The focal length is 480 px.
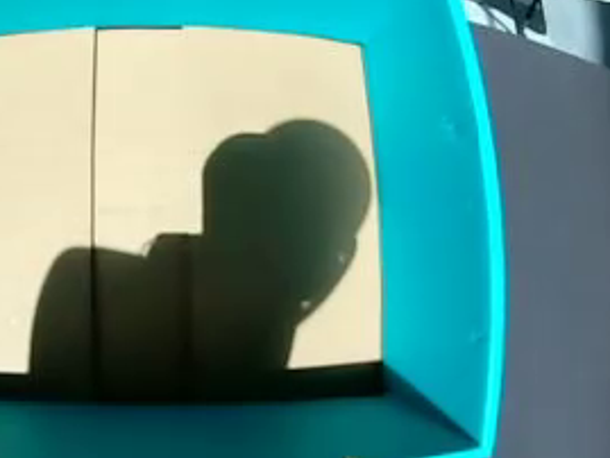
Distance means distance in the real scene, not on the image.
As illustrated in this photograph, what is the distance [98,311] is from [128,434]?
95 mm

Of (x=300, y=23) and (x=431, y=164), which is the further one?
(x=300, y=23)

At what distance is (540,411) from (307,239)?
0.30 m

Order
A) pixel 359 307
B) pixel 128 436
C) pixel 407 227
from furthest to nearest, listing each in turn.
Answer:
1. pixel 359 307
2. pixel 407 227
3. pixel 128 436

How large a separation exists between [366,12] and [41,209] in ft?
0.91

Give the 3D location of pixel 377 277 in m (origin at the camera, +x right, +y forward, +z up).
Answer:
(0.056, 0.365, -0.036)

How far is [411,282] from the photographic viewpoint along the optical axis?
321mm

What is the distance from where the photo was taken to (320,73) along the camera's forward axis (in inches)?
14.53

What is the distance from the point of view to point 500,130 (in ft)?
1.40

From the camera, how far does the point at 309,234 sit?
1.154 ft

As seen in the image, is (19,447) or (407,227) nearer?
(19,447)

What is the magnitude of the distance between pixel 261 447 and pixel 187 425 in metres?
0.06

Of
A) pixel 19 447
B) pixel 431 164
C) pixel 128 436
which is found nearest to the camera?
pixel 19 447

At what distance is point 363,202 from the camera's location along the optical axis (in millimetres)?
367

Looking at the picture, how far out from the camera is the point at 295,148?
1.168 ft

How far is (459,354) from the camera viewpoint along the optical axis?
261 millimetres

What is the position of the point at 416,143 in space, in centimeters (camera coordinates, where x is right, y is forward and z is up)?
(7.6, 31.2, 5.6)

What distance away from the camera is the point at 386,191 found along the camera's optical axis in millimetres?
356

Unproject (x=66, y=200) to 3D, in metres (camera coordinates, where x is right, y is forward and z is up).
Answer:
(-0.162, 0.302, 0.022)

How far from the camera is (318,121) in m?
0.36

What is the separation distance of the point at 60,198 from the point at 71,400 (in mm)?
144

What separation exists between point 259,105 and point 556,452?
443mm

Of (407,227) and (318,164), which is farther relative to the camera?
(318,164)
